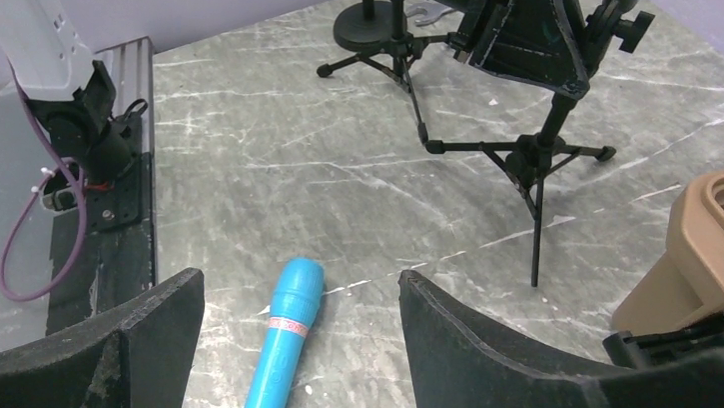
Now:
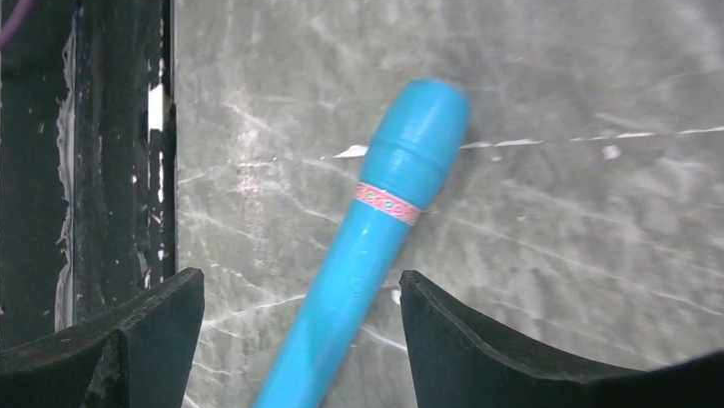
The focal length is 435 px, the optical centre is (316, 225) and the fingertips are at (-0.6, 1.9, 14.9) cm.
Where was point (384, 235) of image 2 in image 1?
[287, 343]
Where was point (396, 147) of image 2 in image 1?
[286, 293]
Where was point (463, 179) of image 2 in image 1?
[334, 309]
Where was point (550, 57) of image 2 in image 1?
[365, 237]
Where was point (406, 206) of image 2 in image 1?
[296, 323]
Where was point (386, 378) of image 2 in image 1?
out of view
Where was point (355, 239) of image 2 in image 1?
[271, 348]
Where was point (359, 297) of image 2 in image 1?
[278, 383]
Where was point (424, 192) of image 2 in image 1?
[306, 315]
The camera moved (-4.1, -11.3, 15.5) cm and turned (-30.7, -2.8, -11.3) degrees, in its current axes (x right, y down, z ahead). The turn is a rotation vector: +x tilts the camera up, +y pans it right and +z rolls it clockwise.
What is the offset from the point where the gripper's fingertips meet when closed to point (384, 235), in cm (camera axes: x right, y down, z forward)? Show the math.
Same point in image 1: (287, 343)
Lens distortion: small
Corrected for the turn = (287, 343) rotated by (30.7, 2.8, 11.3) degrees = (310, 100)
Parallax in y = 100 - 235 = -135 px
Pixels from centre = 100 - 225 = -125 px
Depth = (focal length * move down - pixels from centre * move ahead) / parallax = (435 * (-11.3) - (-125) * 15.5) / (-135) = (-4915.5 - (-1937.5)) / (-135) = -2978 / (-135) = 22.1 cm
Right of the camera = (x - centre x) * depth / focal length = (384 - 316) * 22.1 / 435 = 3.5 cm
Down from the camera = (y - centre y) * depth / focal length = (235 - 225) * 22.1 / 435 = 0.5 cm
From the fingertips = (right, down, depth) - fingertips = (3.5, 0.5, 22.1) - (-0.6, 1.9, 14.9) = (4.1, -1.4, 7.2) cm
Is that point where the fingertips would close? no
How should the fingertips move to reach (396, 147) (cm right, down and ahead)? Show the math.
Same point in image 1: (286, 293)
Lens distortion: small
Corrected for the turn = (286, 293) rotated by (30.7, 2.8, 11.3) degrees = (317, 47)
Parallax in y = 47 - 147 = -100 px
Pixels from centre = 47 - 225 = -178 px
Depth = (focal length * move down - pixels from centre * move ahead) / parallax = (435 * (-11.3) - (-178) * 15.5) / (-100) = (-4915.5 - (-2759)) / (-100) = -2156.5 / (-100) = 21.6 cm
Right of the camera = (x - centre x) * depth / focal length = (396 - 316) * 21.6 / 435 = 4.0 cm
Down from the camera = (y - centre y) * depth / focal length = (147 - 225) * 21.6 / 435 = -3.9 cm
From the fingertips = (right, down, depth) - fingertips = (4.0, -3.9, 21.6) - (-0.6, 1.9, 14.9) = (4.6, -5.8, 6.7) cm
Is that point where the fingertips would close? no
